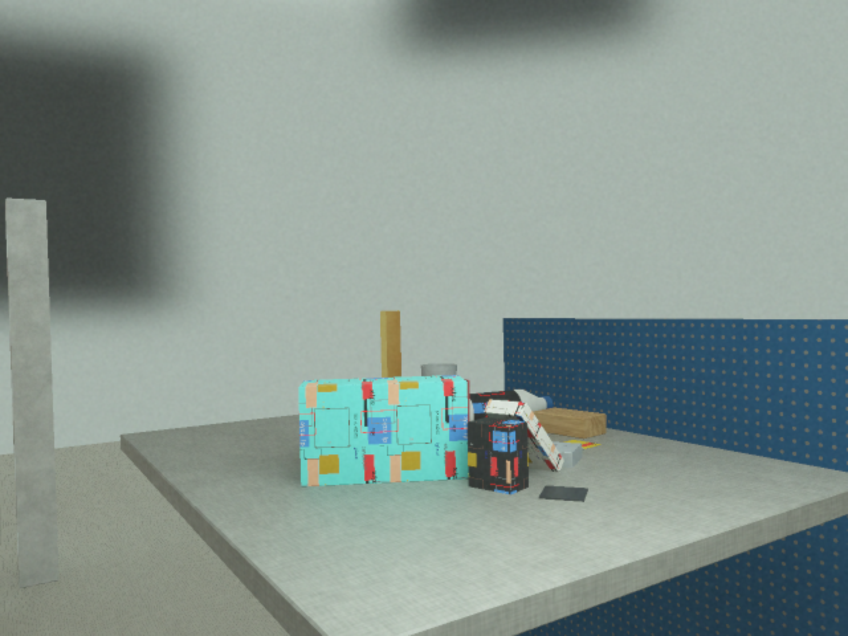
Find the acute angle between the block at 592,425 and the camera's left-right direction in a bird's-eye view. 50°.
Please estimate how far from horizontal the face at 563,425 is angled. 90°.
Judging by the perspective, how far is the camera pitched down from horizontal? 1°.
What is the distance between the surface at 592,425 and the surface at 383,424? 43 cm.
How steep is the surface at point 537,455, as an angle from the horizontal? 44°.
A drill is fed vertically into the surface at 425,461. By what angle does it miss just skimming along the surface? 0°.
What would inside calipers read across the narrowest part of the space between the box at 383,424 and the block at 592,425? 26 cm.
